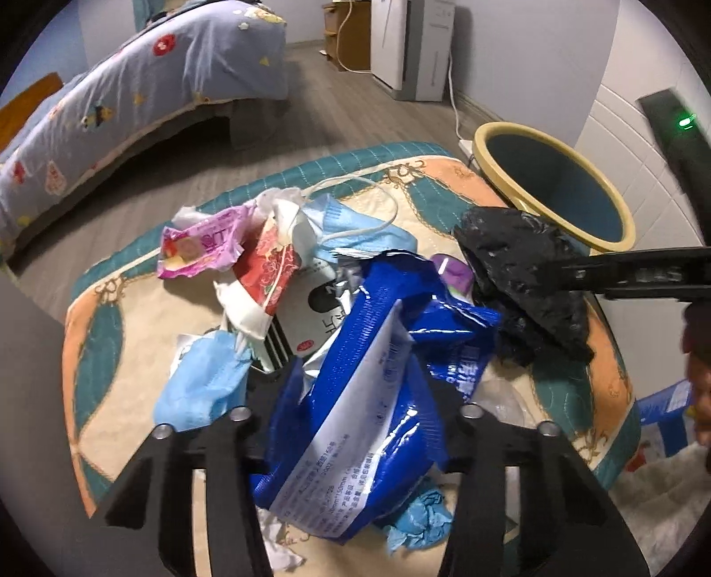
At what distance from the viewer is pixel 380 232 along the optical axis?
162 millimetres

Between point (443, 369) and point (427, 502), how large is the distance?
0.074 metres

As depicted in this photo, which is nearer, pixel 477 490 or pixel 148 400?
pixel 477 490

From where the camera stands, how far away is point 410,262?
12.6cm

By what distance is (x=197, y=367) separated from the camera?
0.135 meters

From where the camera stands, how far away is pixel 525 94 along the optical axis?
0.574 metres

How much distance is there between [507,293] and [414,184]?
143 mm

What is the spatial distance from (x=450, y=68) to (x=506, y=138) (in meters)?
0.827

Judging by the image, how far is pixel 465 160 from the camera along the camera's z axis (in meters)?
0.686

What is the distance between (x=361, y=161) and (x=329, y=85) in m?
1.197

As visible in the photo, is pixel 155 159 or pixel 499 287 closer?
pixel 499 287

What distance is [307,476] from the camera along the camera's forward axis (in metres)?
0.082

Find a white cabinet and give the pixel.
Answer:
[413, 45]

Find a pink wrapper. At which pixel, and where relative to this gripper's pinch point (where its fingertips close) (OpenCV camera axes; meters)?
(200, 244), offset (-0.117, -0.071, 0.050)

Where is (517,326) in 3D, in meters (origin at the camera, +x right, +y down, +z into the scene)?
(0.097, 0.020, 0.143)

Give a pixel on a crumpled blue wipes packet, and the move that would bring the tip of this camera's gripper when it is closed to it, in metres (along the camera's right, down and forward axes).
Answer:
(356, 400), offset (0.000, 0.005, -0.034)

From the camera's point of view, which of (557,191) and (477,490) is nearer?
(477,490)

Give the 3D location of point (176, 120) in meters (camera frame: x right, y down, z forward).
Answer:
(-0.530, -0.509, 0.555)

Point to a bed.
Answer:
[133, 89]

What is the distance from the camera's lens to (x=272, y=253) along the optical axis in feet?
0.502

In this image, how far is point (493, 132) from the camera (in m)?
0.292
